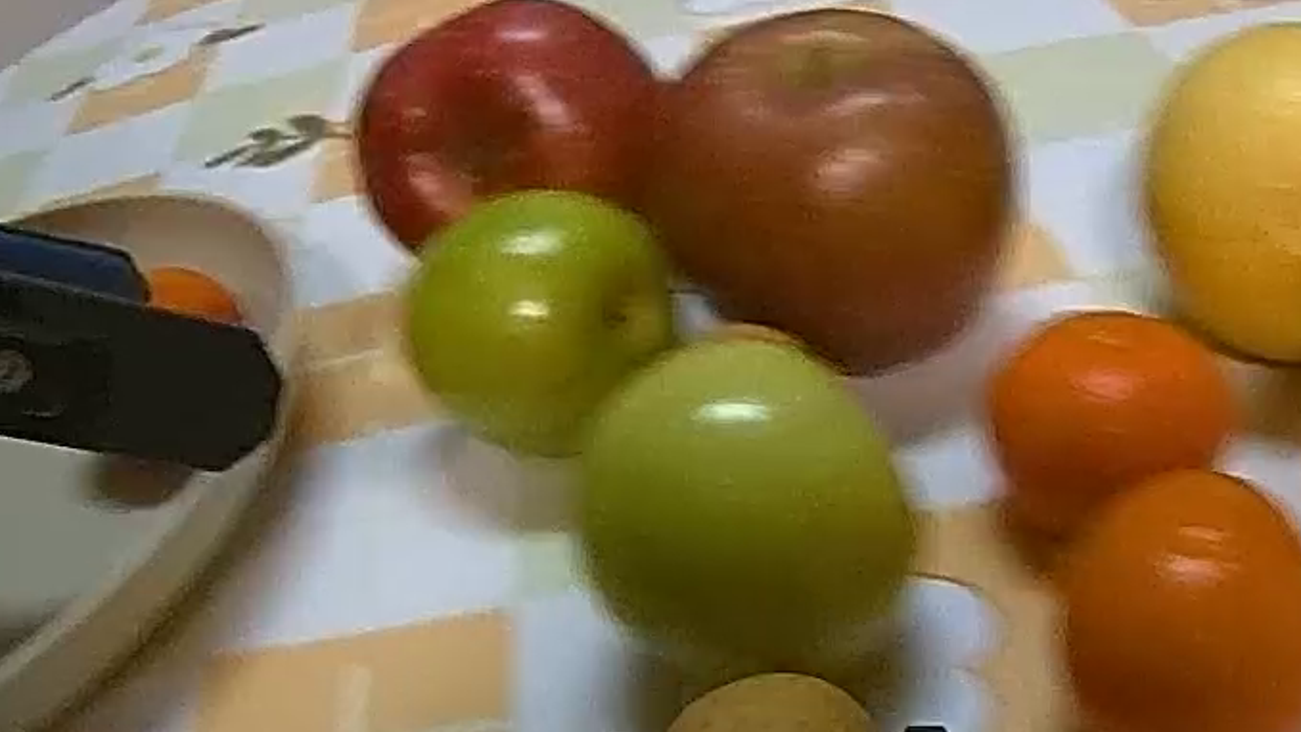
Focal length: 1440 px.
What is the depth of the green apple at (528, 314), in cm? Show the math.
Actual size ≈ 4.4 cm
Endpoints: (445, 407), (623, 210)
Size in pixels = √((623 - 445)² + (407 - 210)²) = 266 px
Depth = focal length × actual size / size in pixels = 1440 × 4.4 / 266 = 23.8 cm
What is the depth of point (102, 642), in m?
0.207
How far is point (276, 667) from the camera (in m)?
0.224
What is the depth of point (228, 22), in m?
0.510
